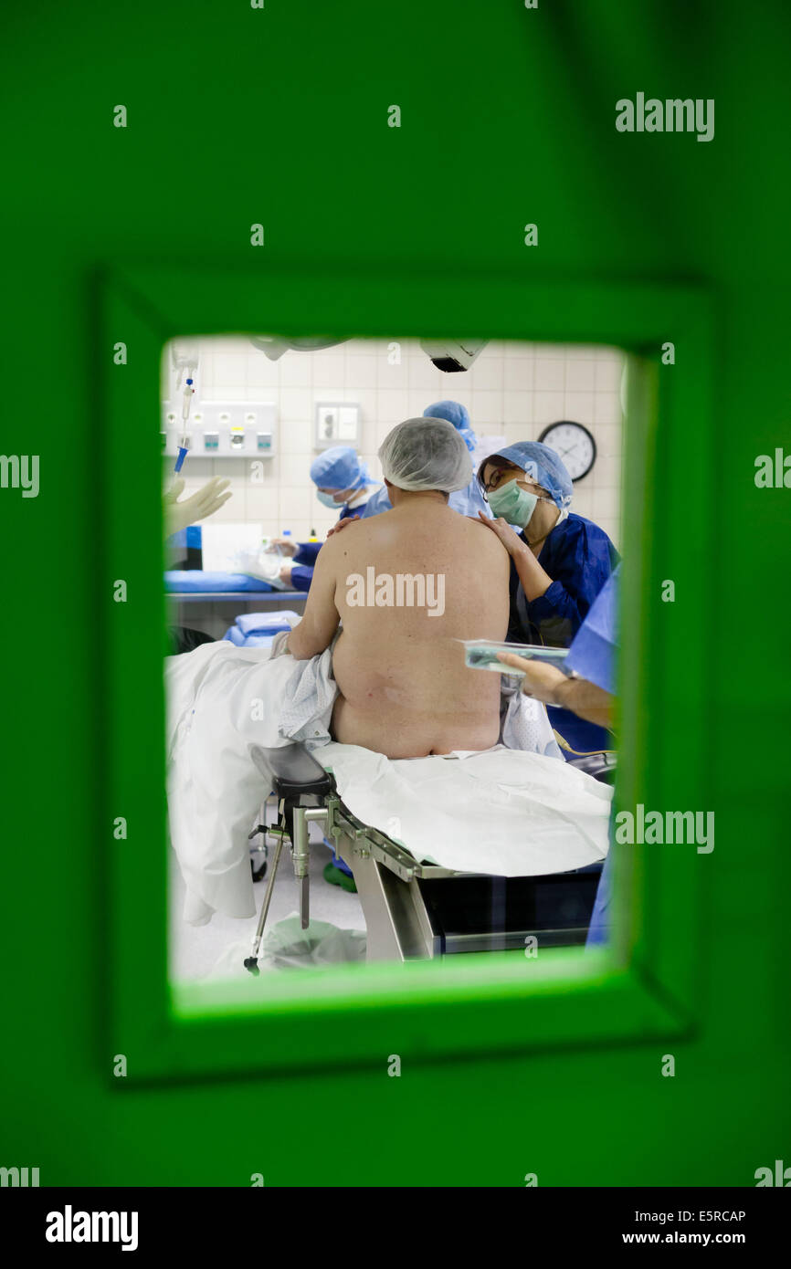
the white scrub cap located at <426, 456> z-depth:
2.74 m
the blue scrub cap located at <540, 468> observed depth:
2.75 m
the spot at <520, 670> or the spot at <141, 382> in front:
The spot at <141, 382>
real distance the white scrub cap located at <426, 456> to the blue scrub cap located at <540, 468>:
0.26 m
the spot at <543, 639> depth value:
2.78 m
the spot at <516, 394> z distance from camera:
2.59 m
